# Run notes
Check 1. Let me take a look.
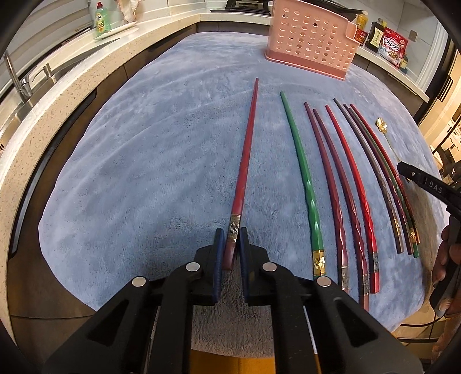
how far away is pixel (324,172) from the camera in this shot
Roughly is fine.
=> roughly 15 cm
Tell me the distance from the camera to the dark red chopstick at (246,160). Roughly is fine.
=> roughly 15 cm
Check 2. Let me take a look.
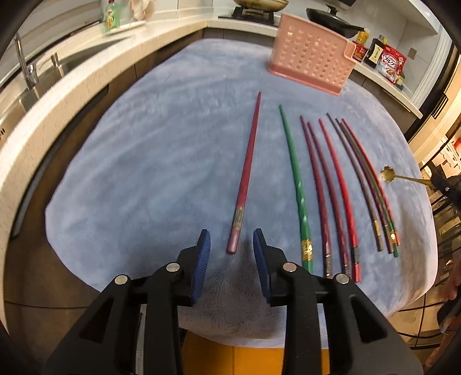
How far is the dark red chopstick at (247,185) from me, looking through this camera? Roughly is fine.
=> roughly 17 cm
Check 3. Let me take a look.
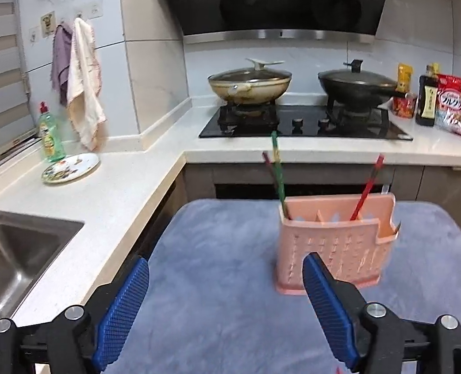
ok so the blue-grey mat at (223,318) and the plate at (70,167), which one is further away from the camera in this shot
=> the plate
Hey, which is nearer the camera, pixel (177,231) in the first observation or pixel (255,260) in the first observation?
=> pixel (255,260) in the first observation
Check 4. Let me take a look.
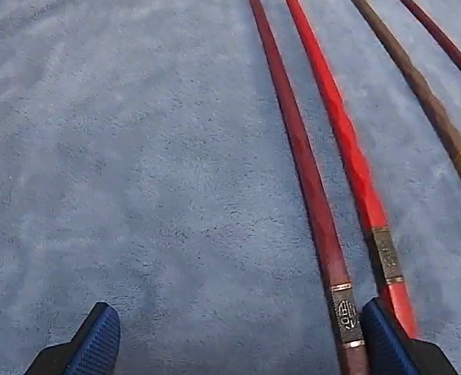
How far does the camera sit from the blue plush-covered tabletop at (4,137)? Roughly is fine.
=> roughly 15 cm
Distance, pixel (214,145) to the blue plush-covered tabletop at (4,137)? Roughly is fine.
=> roughly 9 cm
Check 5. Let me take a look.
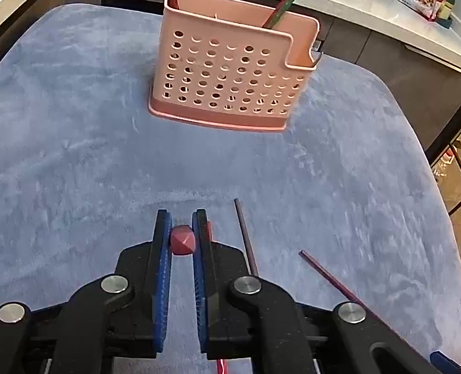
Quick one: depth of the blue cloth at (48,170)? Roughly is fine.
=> roughly 31 cm
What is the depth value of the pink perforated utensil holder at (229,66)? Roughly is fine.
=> roughly 35 cm
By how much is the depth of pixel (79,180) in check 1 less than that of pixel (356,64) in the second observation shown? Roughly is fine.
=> 38 cm
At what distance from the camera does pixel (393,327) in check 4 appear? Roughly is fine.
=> roughly 10 cm
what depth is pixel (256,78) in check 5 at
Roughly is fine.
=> roughly 37 cm
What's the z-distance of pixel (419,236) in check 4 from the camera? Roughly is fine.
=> roughly 13 cm
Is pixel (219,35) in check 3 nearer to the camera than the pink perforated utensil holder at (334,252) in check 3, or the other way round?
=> the pink perforated utensil holder at (334,252) in check 3
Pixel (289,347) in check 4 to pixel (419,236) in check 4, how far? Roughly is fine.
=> roughly 6 cm
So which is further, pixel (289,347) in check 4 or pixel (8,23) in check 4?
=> pixel (8,23) in check 4
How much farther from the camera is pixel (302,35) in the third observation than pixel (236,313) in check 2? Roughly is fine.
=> 93 cm
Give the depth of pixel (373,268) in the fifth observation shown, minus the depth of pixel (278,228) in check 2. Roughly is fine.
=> 21 cm
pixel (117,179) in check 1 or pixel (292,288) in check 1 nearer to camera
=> pixel (292,288) in check 1
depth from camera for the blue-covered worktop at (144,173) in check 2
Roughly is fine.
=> roughly 16 cm
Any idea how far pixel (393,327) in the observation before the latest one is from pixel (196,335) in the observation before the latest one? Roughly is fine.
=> roughly 6 cm
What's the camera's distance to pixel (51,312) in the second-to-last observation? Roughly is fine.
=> roughly 12 cm
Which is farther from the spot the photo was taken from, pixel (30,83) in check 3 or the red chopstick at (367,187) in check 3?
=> pixel (30,83) in check 3
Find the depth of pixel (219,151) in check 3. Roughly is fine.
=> roughly 80 cm
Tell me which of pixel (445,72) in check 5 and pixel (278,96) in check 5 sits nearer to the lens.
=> pixel (278,96) in check 5
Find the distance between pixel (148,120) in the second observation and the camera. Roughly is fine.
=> roughly 19 cm
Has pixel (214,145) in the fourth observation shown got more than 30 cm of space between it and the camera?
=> no
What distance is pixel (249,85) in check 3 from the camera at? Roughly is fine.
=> roughly 87 cm
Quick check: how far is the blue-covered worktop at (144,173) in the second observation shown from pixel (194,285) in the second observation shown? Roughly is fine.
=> roughly 13 cm
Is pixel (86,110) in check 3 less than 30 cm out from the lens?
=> no
